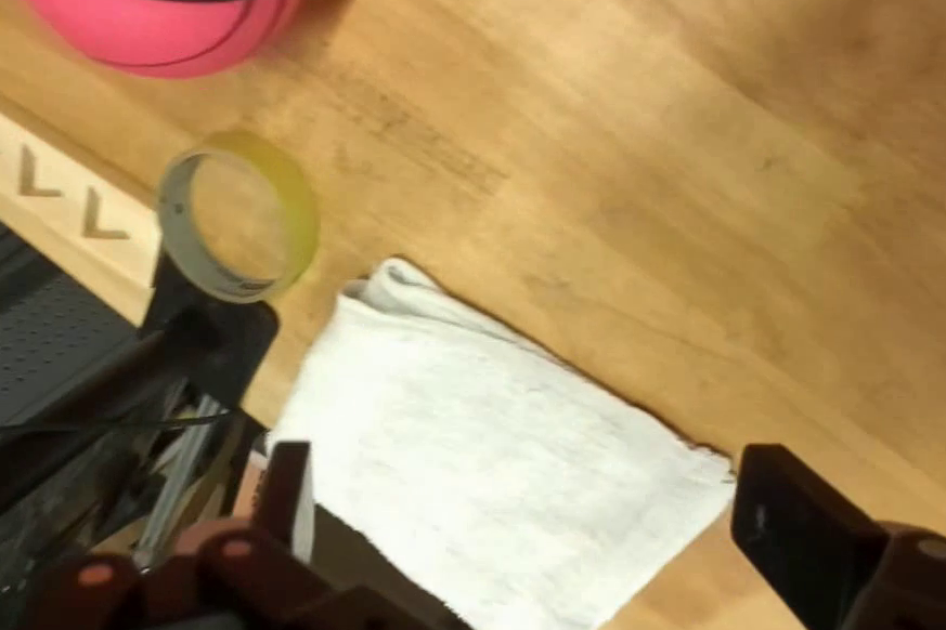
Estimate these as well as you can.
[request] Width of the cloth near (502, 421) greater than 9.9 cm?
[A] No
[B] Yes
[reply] [B] Yes
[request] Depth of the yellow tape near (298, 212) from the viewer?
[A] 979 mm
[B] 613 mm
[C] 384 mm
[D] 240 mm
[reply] [C] 384 mm
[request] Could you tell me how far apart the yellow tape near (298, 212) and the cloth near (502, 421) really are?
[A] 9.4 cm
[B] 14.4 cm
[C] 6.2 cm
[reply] [B] 14.4 cm
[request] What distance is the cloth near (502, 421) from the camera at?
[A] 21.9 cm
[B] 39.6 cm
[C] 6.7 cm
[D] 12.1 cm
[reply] [B] 39.6 cm
